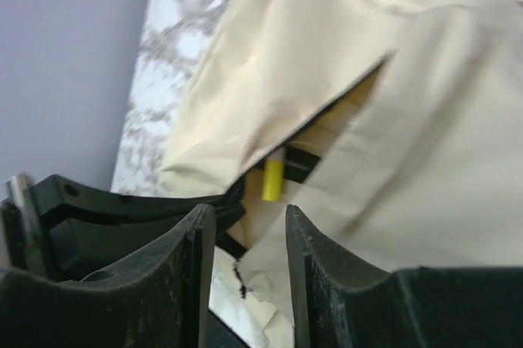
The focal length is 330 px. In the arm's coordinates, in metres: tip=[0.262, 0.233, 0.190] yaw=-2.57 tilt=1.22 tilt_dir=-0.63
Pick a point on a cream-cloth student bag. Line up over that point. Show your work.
Cream-cloth student bag: at (413, 80)
Going straight down, the gripper lands at: (364, 219)
Gap right in the image ≈ 0.048 m
Gap up in the image ≈ 0.075 m
Image right, in the arm's axes = (cos(yaw), sin(yaw)) = (cos(-2.57), sin(-2.57)) = (-0.841, -0.541)
Image up, in the arm's axes = (-sin(yaw), cos(yaw)) = (0.541, -0.841)
Move = gap right × image right + gap up × image up = 0.048 × (-0.841, -0.541) + 0.075 × (0.541, -0.841) = (0.000, -0.089) m
Goal = tip + move = (0.262, 0.233) + (0.000, -0.089) = (0.262, 0.144) m
Length of the move = √(0.000² + (-0.089)²) = 0.089 m
Lined up to begin with (within 0.02 m)? 0.089 ≥ 0.02, so no
